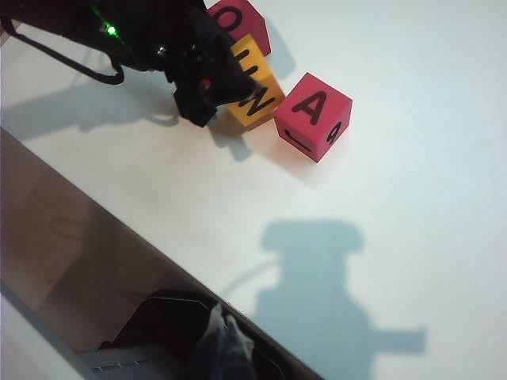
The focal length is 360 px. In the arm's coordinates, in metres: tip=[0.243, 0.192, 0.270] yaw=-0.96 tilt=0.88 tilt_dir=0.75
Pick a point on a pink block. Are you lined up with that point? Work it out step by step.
Pink block: at (236, 16)
Going straight down, the gripper lands at: (294, 315)
Gap right in the image ≈ -0.049 m
Gap up in the image ≈ 0.279 m
Image right, in the arm's axes = (cos(yaw), sin(yaw)) = (cos(-0.96), sin(-0.96)) = (0.574, -0.819)
Image up, in the arm's axes = (-sin(yaw), cos(yaw)) = (0.819, 0.574)
Move = gap right · image right + gap up · image up = -0.049 · (0.574, -0.819) + 0.279 · (0.819, 0.574) = (0.200, 0.200) m
Target = tip + move = (0.243, 0.192) + (0.200, 0.200) = (0.443, 0.392) m
Distance to move = √(0.200² + 0.200²) = 0.283 m
Lined up (within 0.02 m)? 0.283 ≥ 0.02, so no
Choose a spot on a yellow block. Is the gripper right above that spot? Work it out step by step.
Yellow block: at (270, 95)
Going straight down, the gripper lands at: (294, 315)
Gap right in the image ≈ -0.016 m
Gap up in the image ≈ 0.194 m
Image right, in the arm's axes = (cos(yaw), sin(yaw)) = (cos(-0.96), sin(-0.96)) = (0.574, -0.819)
Image up, in the arm's axes = (-sin(yaw), cos(yaw)) = (0.819, 0.574)
Move = gap right · image right + gap up · image up = -0.016 · (0.574, -0.819) + 0.194 · (0.819, 0.574) = (0.150, 0.124) m
Target = tip + move = (0.243, 0.192) + (0.150, 0.124) = (0.393, 0.316) m
Distance to move = √(0.150² + 0.124²) = 0.195 m
Lined up (within 0.02 m)? 0.195 ≥ 0.02, so no
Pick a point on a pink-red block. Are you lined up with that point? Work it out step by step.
Pink-red block: at (312, 116)
Going straight down, the gripper lands at: (294, 315)
Gap right in the image ≈ 0.022 m
Gap up in the image ≈ 0.165 m
Image right, in the arm's axes = (cos(yaw), sin(yaw)) = (cos(-0.96), sin(-0.96)) = (0.574, -0.819)
Image up, in the arm's axes = (-sin(yaw), cos(yaw)) = (0.819, 0.574)
Move = gap right · image right + gap up · image up = 0.022 · (0.574, -0.819) + 0.165 · (0.819, 0.574) = (0.148, 0.077) m
Target = tip + move = (0.243, 0.192) + (0.148, 0.077) = (0.391, 0.269) m
Distance to move = √(0.148² + 0.077²) = 0.167 m
Lined up (within 0.02 m)? 0.167 ≥ 0.02, so no
